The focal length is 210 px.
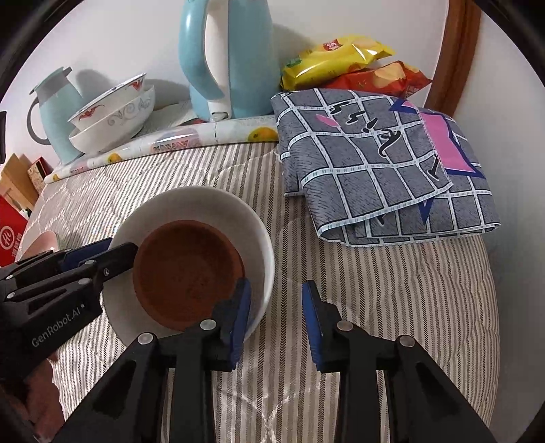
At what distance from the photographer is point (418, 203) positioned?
7.17 inches

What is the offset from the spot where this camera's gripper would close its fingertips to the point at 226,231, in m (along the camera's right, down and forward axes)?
(-0.037, -0.037, 0.016)

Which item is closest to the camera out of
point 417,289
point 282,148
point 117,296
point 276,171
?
point 117,296

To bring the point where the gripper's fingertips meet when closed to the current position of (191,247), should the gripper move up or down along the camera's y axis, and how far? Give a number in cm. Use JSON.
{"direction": "up", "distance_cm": 2.6}

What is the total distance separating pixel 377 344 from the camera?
0.06m

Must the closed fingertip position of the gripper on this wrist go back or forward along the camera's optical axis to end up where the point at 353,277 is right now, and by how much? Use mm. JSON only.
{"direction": "forward", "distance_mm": 38}

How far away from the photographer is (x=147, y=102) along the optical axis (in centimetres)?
25.6

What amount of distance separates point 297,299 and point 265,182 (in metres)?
0.12

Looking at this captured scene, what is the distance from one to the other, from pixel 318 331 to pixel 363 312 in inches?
3.84

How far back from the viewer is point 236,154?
246 mm

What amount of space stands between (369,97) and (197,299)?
256 millimetres

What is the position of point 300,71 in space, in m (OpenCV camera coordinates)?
(0.035, -0.236, 0.240)

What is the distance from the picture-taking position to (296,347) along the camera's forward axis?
141 millimetres

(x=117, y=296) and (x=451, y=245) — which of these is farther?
(x=451, y=245)

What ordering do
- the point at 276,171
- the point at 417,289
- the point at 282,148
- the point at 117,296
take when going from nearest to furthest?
the point at 117,296
the point at 417,289
the point at 282,148
the point at 276,171

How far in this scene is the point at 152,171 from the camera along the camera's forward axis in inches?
9.54

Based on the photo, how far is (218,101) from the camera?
0.23 metres

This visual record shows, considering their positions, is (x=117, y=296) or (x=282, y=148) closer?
(x=117, y=296)

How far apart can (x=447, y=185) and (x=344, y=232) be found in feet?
0.47

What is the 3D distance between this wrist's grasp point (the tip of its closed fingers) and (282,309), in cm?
3.6

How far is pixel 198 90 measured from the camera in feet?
0.63

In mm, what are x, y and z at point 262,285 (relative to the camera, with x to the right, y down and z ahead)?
(-8, 29, 113)

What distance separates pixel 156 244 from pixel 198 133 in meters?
0.17

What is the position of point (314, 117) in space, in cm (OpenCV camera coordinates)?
(3.8, -11.4, 18.5)

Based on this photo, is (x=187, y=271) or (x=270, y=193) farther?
(x=270, y=193)

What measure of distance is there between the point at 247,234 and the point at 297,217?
77 mm

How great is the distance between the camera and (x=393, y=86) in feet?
0.56
